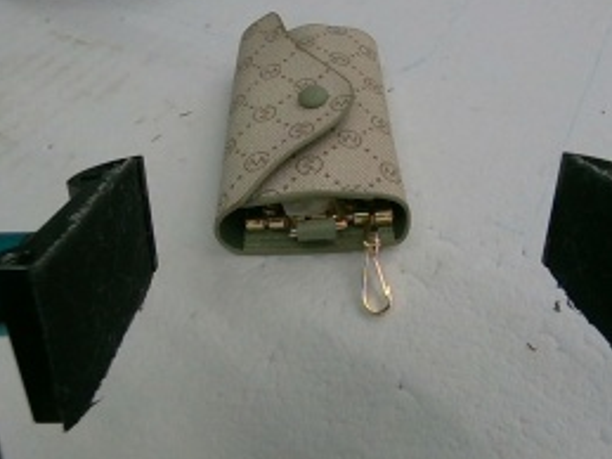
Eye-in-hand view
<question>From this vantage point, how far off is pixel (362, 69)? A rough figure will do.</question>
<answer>201 mm.</answer>
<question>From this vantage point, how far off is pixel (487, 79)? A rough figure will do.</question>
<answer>229 mm.</answer>
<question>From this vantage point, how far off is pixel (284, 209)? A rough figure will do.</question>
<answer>165 mm.</answer>
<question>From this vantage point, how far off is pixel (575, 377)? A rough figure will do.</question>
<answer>142 mm.</answer>
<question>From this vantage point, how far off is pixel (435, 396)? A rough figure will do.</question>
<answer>141 mm.</answer>
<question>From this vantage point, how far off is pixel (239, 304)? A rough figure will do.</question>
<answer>161 mm.</answer>
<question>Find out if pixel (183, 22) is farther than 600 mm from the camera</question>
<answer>No.</answer>
